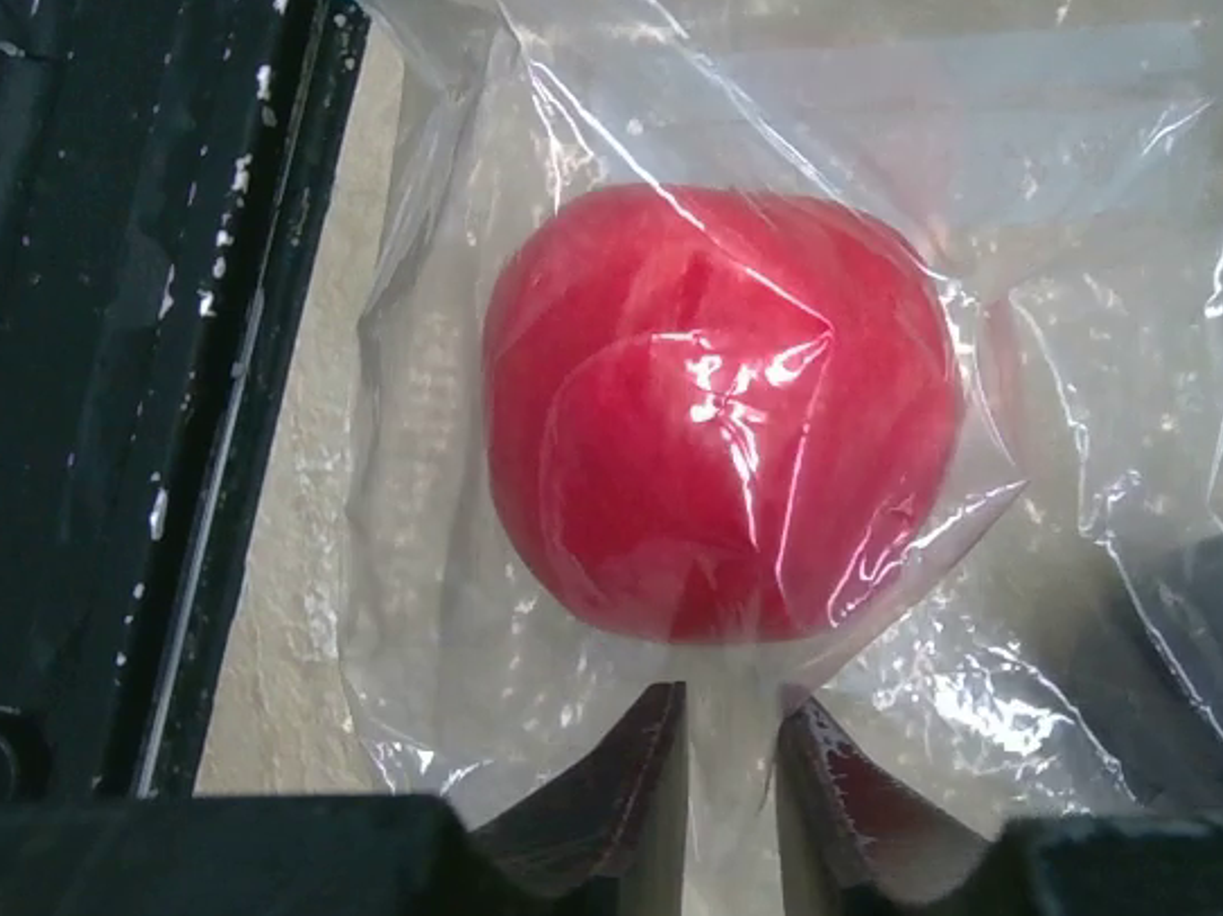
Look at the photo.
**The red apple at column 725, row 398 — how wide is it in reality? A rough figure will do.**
The red apple at column 725, row 398: about 3 inches.

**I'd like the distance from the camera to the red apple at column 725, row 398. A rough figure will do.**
Roughly 5 inches from the viewpoint.

